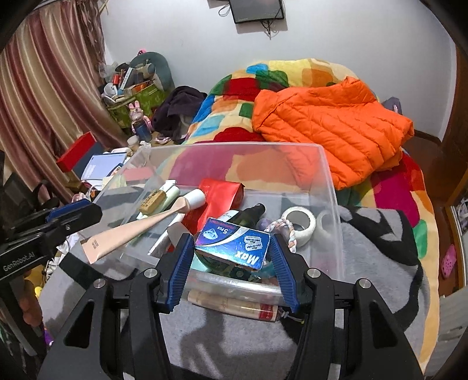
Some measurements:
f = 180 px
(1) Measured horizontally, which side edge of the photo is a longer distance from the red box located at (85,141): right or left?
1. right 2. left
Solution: 1. right
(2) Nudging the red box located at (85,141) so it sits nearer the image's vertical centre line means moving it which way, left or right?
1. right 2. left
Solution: 1. right
